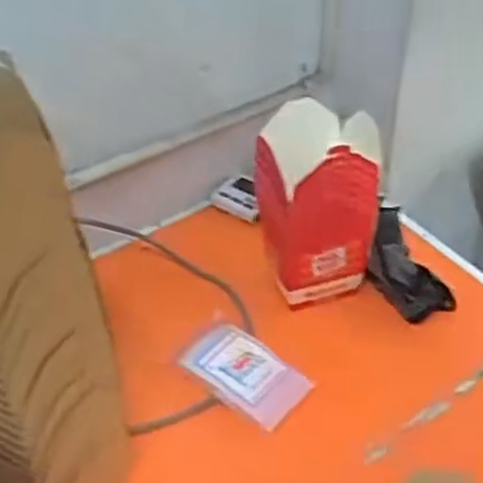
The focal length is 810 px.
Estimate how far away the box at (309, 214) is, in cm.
93.4
